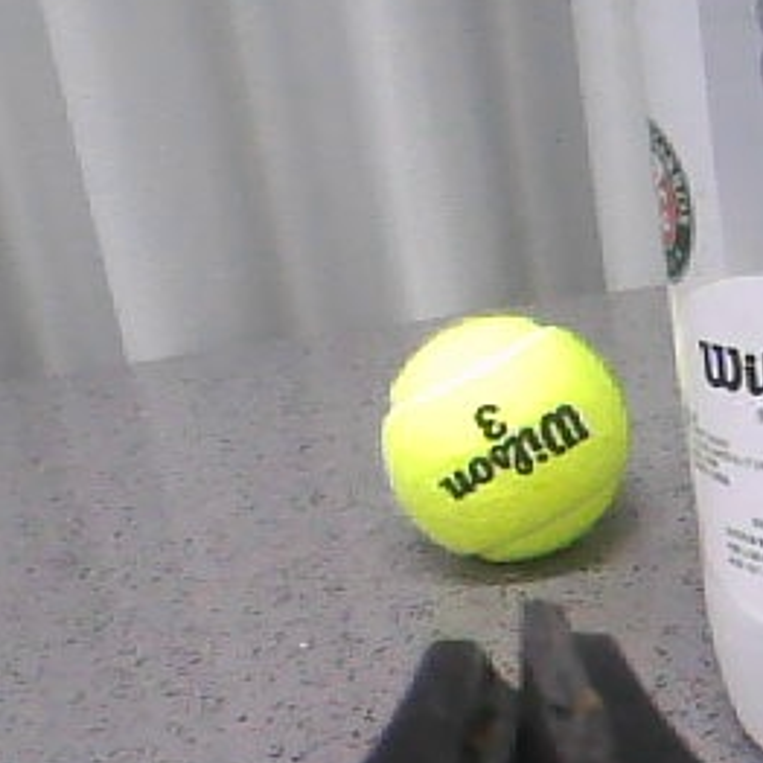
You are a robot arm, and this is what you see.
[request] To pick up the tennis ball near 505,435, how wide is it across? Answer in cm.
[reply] 6.5 cm
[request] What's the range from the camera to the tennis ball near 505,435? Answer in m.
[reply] 0.366 m
